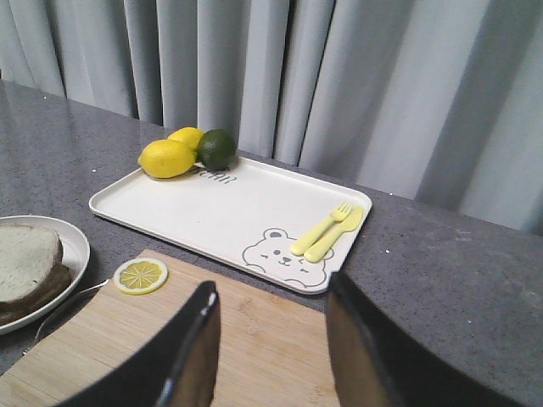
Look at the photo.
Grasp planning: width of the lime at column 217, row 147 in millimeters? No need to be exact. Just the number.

69

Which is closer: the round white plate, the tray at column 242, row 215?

round white plate

